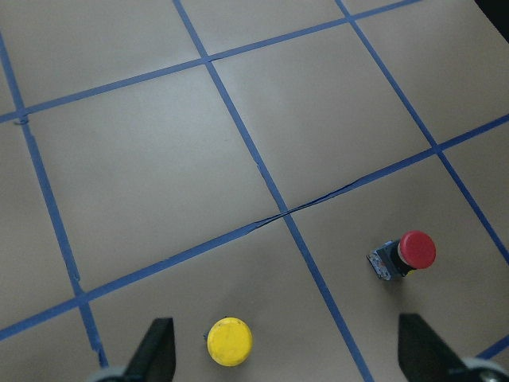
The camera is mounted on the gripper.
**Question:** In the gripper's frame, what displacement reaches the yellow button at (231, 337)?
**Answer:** left 0.033 metres, then down 0.082 metres, then forward 0.142 metres

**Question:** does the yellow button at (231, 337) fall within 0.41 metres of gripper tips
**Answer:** yep

